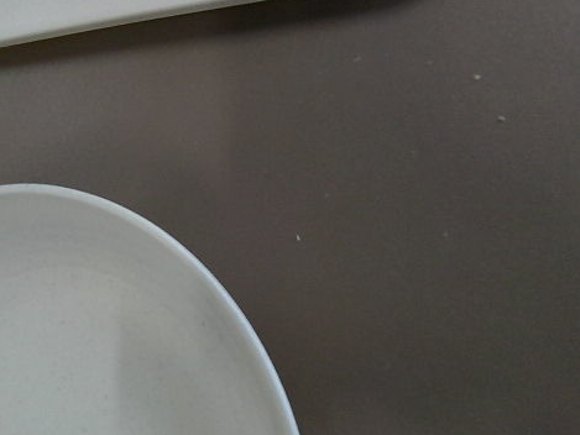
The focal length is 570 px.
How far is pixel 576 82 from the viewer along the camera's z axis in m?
0.202

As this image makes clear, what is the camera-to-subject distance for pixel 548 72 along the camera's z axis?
0.675 feet

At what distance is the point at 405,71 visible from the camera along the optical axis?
0.736 feet

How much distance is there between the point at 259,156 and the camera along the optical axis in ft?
0.789

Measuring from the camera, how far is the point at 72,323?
8.01 inches

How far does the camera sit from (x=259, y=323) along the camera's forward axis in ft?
0.747

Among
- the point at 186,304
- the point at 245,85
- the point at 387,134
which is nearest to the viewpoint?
the point at 186,304

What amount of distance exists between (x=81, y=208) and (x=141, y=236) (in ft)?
0.075

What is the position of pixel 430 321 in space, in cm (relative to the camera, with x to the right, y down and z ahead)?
(5.0, 3.7, 20.5)

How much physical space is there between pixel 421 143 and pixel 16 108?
213 millimetres

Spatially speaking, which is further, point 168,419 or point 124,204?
point 124,204

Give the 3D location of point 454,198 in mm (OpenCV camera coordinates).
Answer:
(59, -7, 209)

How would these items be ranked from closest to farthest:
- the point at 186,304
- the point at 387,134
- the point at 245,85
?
the point at 186,304
the point at 387,134
the point at 245,85

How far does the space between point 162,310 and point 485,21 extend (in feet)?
0.519

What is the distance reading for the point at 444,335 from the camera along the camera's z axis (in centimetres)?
20.3

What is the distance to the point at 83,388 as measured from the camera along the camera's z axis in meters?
0.203

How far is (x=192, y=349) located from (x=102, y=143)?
12.7cm

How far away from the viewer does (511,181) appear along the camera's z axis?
8.02 inches

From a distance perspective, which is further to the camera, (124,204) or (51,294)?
(124,204)

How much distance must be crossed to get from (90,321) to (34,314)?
24 millimetres

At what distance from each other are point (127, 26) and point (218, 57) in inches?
2.26

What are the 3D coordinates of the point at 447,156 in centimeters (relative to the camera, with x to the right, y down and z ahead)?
(5.7, -2.2, 21.3)

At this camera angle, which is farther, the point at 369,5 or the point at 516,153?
the point at 369,5
